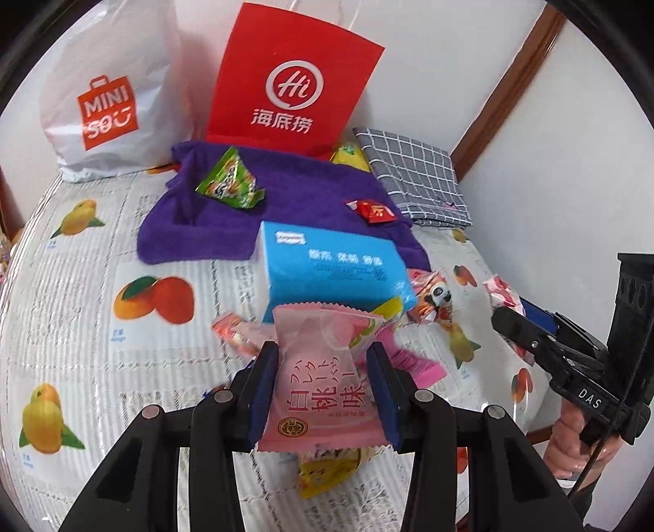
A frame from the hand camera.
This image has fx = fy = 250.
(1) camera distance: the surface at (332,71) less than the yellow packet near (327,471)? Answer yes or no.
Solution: No.
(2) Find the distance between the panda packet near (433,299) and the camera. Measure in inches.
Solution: 10.5
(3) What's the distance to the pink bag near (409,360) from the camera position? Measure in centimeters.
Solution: 18.2
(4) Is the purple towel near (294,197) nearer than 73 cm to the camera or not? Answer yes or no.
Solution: Yes.
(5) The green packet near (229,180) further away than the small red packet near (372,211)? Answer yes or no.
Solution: No.
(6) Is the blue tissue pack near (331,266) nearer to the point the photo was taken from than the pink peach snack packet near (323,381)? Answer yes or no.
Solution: No.
